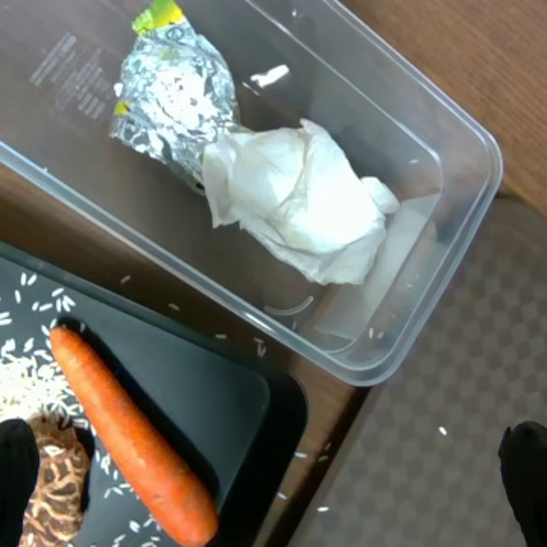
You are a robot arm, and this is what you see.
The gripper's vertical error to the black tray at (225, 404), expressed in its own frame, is 0.123 m down.
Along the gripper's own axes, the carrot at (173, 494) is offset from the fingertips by 0.051 m to the left, 0.141 m down and 0.106 m forward.
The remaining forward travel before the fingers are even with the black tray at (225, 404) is 0.154 m.
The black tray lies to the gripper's left.
